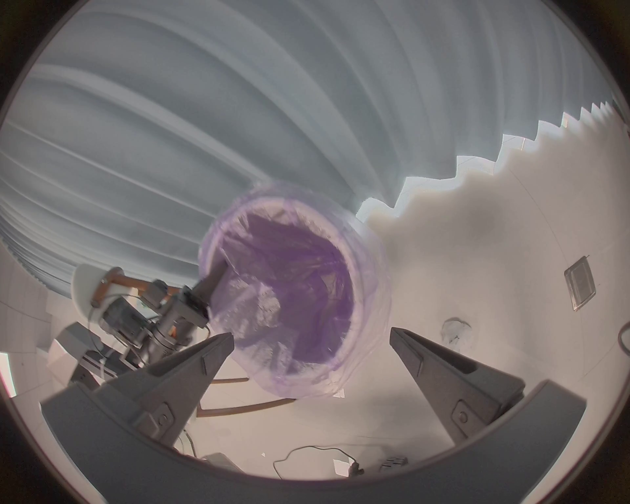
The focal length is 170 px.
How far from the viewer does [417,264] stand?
0.470 metres

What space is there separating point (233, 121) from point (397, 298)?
0.622 m

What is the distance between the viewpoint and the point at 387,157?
0.412 metres

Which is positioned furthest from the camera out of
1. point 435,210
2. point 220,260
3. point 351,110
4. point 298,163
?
point 435,210

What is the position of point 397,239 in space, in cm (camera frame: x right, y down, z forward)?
(27.9, -4.4, 53.6)

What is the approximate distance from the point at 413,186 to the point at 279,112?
50.2 centimetres

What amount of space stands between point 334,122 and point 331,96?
0.059 metres

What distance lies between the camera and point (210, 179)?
40.4 centimetres

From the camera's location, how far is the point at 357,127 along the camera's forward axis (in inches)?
12.05

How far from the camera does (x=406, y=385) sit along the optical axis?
37.4 cm

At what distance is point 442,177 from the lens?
44.1 cm

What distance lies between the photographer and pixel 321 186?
19.03 inches

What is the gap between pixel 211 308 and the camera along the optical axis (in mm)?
207

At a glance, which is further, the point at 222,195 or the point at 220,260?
the point at 222,195

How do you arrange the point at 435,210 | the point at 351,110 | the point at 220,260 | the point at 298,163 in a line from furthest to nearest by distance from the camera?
1. the point at 435,210
2. the point at 298,163
3. the point at 351,110
4. the point at 220,260

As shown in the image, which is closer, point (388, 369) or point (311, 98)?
point (311, 98)

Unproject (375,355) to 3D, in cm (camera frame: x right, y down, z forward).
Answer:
(19.3, 32.1, 46.7)

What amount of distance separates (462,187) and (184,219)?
93.8 centimetres

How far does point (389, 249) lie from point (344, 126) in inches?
15.89

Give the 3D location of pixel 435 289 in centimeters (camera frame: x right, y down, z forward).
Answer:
(34.5, 10.4, 41.6)

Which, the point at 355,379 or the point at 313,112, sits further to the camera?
the point at 355,379

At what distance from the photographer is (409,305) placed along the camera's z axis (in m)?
0.452

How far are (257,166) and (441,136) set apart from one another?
45.6cm
